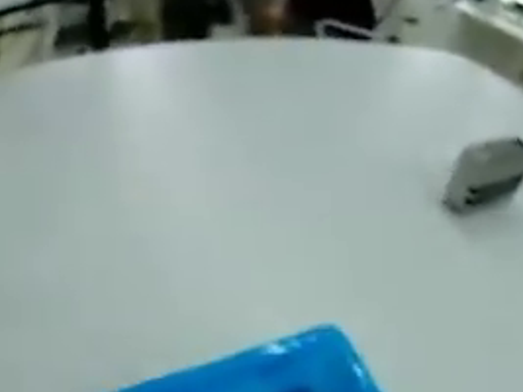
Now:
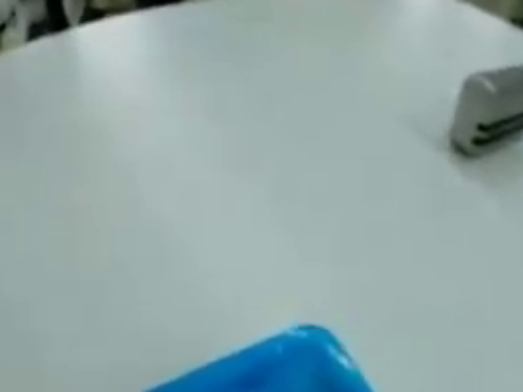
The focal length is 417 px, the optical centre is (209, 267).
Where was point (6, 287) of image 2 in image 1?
[61, 275]
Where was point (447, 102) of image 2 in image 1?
[445, 164]
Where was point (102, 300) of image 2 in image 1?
[148, 295]
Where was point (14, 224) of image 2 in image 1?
[68, 222]
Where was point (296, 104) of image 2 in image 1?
[315, 151]
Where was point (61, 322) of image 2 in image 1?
[112, 309]
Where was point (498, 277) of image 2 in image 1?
[469, 313]
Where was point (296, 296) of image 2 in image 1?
[305, 310]
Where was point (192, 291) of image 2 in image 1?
[223, 296]
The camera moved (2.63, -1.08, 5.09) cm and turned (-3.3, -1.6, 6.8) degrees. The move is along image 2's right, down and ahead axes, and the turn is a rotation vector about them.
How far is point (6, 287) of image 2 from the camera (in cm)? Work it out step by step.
Match in image 1: (61, 275)
Lens distortion: too large to triangulate
Depth ≈ 22.5 cm
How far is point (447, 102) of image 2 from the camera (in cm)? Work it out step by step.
Match in image 1: (445, 164)
Lens distortion: too large to triangulate
Depth ≈ 34.8 cm
